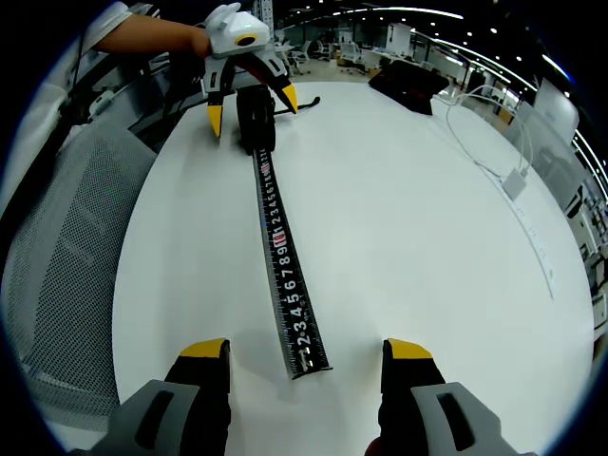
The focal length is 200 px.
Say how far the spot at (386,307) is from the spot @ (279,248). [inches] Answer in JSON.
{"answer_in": 3.8}

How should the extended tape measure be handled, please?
Keep a firm hold on the case and let the tape retract slowly so that it doesn't snap back.

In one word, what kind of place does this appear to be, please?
Office

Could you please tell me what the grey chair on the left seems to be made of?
Mesh fabric

